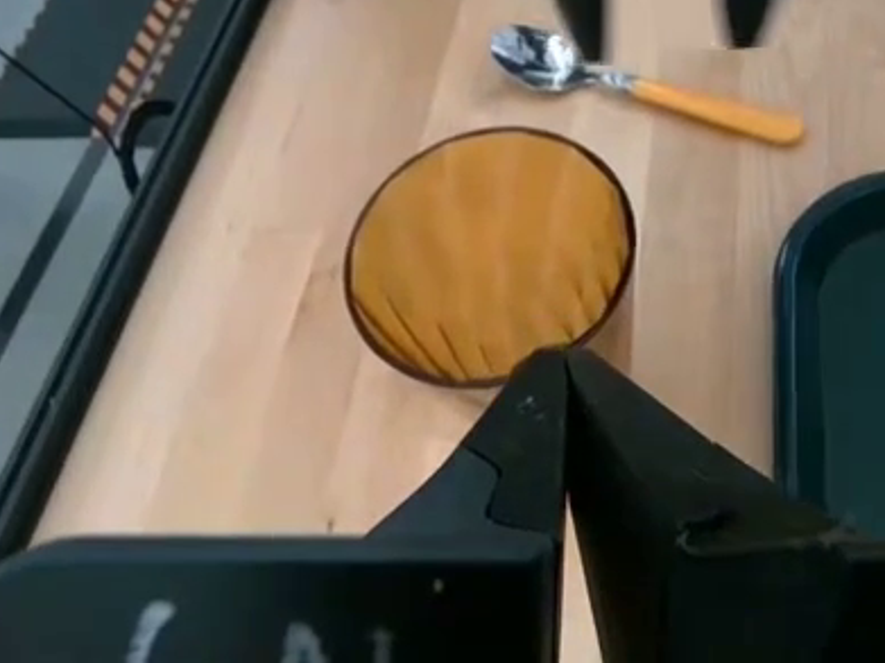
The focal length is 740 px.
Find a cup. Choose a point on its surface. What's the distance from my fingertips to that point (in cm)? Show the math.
Where the fingertips would meet: at (565, 390), depth ≈ 11.0 cm
Cup: at (492, 256), depth ≈ 25.0 cm
Ahead = object depth - fingertip depth = 25.0 - 11.0 = 14.0 cm
Right of the fingertips ≈ -1.2 cm
Down from the fingertips ≈ -2.1 cm
Distance = √(ahead² + right² + down²) = √(14.0² + (-1.2)² + (-2.1)²) = 14.2 cm
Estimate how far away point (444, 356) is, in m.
0.234
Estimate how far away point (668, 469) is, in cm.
6.8
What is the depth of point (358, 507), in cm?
35.2
